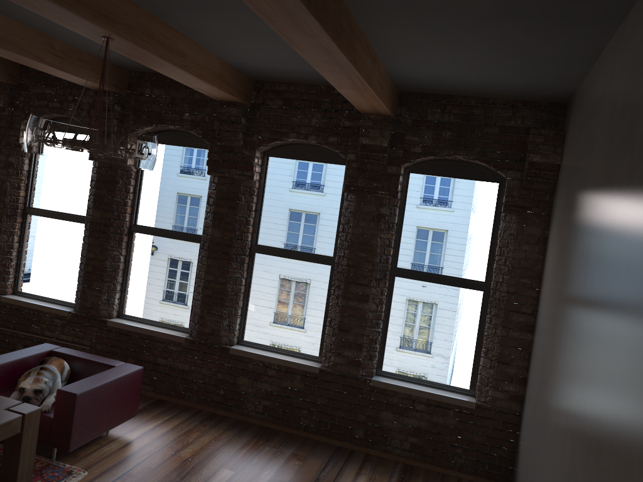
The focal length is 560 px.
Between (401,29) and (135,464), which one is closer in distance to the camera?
(401,29)

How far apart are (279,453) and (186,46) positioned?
11.6ft

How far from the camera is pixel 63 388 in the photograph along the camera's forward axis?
166 inches

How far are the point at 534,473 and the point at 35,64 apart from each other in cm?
513

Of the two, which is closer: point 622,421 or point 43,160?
point 622,421

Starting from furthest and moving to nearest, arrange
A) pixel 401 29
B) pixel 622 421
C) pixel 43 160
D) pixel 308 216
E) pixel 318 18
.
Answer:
1. pixel 43 160
2. pixel 308 216
3. pixel 401 29
4. pixel 318 18
5. pixel 622 421

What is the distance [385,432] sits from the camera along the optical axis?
5.17 m

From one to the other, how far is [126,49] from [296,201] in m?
2.36

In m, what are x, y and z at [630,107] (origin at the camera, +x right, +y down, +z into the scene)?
(1.36, -0.47, 2.44)

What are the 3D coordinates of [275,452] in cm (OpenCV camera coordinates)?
(-41, 211, 496)

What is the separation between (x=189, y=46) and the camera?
4352mm

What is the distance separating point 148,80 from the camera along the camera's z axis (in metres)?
5.92

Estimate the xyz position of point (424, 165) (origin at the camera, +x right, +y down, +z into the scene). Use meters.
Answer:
(0.98, -0.47, 5.28)

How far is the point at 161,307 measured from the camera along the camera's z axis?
6057 millimetres

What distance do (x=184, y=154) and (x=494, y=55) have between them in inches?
140

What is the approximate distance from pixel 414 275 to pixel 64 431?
3.20m

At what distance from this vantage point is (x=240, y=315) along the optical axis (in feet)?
18.9

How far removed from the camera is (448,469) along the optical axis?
16.4 feet

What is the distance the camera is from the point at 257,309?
18.8 feet

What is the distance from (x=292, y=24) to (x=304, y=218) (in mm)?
3008

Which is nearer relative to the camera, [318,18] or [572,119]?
[318,18]

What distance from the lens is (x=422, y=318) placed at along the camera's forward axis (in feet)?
17.3

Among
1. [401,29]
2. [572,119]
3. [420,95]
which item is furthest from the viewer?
[420,95]
